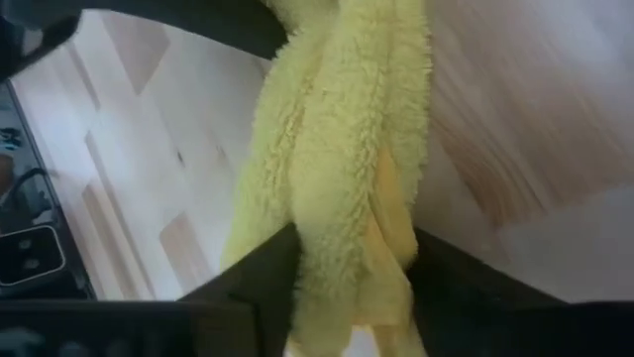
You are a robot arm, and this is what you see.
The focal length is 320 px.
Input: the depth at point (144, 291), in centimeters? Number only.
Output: 22.4
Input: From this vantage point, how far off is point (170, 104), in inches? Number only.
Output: 6.8
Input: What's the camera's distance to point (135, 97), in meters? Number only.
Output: 0.191
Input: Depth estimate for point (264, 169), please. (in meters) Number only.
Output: 0.102
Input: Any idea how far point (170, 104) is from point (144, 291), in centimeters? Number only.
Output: 13.6
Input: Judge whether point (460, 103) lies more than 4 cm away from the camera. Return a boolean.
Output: true
